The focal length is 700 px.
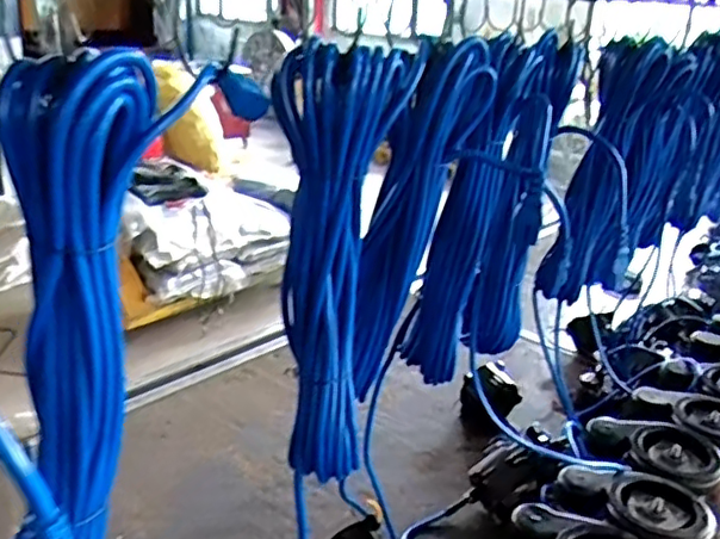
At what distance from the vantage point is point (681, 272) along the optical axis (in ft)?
6.122

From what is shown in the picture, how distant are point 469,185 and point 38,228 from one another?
38.2 centimetres

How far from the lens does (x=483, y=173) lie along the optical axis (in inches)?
23.65

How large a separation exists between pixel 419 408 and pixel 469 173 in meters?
0.726

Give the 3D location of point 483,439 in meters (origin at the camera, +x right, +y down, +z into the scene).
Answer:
(0.205, 0.282, 1.168)

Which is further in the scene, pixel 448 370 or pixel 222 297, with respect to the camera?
pixel 222 297

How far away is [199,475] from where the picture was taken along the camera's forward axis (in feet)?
3.529

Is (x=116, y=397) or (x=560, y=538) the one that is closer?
(x=116, y=397)

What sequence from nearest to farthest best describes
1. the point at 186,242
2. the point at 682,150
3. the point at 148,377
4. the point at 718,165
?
the point at 682,150 < the point at 718,165 < the point at 148,377 < the point at 186,242

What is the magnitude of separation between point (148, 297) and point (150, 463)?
1802 millimetres

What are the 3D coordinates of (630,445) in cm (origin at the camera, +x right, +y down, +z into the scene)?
(35.3, 23.0, 91.9)

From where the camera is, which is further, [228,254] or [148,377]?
[228,254]

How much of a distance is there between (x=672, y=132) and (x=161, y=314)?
2.339m

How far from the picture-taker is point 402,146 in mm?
557

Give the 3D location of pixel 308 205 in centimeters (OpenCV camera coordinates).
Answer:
(-3.7, -4.6, 50.7)

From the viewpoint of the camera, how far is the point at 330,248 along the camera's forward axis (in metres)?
0.519

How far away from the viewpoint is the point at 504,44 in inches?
22.90

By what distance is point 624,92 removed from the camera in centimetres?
79.9

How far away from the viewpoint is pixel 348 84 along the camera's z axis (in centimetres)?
46.4

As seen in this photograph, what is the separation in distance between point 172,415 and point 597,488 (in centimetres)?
69.8

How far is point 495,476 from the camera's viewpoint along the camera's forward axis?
3.334 feet

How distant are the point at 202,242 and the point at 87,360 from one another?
2509mm

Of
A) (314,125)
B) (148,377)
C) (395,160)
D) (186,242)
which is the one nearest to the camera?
(314,125)
